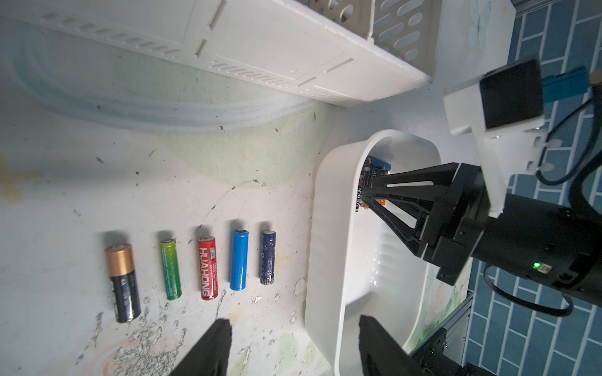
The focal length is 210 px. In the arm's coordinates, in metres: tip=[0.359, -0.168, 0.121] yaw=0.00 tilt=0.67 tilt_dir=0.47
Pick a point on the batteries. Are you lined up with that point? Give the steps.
Batteries: at (207, 267)
Spot straight below the gripper: (222, 241)
Offset right in the picture ~ -0.016 m
Offset up in the picture ~ -0.013 m
Picture right, in the arm's axes = (cos(yaw), sin(yaw)) = (cos(0.00), sin(0.00)) = (1.000, 0.000)
Picture up, in the arm's axes = (-sin(yaw), cos(yaw)) = (0.000, 1.000)
Move = offset right * picture right + offset up * picture up = -0.016 * (1.000, 0.000) + (-0.013) * (0.000, 1.000) = (-0.016, -0.013) m
Goal = tip + move = (0.359, -0.168) + (-0.016, -0.013) = (0.343, -0.181) m
Distance to move = sqrt((-0.016)**2 + (-0.013)**2) = 0.021 m
Lined up (within 0.02 m)? 0.021 >= 0.02, so no
